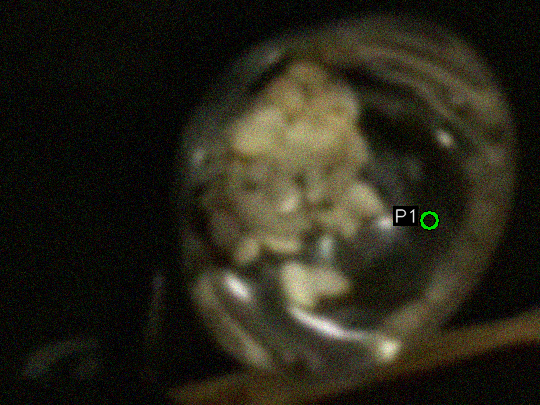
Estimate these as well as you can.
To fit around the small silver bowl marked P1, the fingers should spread 11.4 cm.
